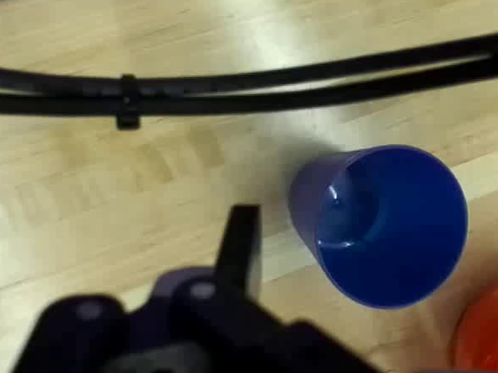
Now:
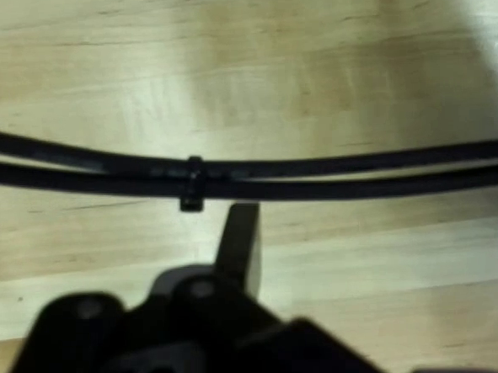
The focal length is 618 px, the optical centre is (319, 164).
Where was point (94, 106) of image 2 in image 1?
out of view
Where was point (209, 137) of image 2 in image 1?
[71, 222]
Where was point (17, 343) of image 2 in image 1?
out of view
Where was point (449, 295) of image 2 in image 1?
[264, 291]
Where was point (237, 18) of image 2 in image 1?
[77, 133]
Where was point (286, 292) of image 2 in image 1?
hidden
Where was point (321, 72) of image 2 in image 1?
[147, 160]
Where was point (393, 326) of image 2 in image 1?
hidden
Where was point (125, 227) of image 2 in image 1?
[16, 302]
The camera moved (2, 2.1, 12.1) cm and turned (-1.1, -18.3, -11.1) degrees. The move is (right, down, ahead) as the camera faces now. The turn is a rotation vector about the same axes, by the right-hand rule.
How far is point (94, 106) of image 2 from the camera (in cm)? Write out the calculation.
Same point in image 1: out of view, so can't triangulate
Depth: about 26.4 cm
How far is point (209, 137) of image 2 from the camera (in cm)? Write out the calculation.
Same point in image 1: (71, 222)
Lens distortion: small
With the camera's turn undone = (71, 222) rotated by (1.1, 18.3, 11.1) degrees = (275, 179)
Shift in x = 275 - 209 = 66 px
Pixels from centre = 275 - 319 = -44 px
Depth = (focal length * move right - pixels from centre * move ahead) / shift = (618 * 2 - (-44) * 12.1) / 66 = (1236 - (-532.4)) / 66 = 1768.4 / 66 = 26.8 cm
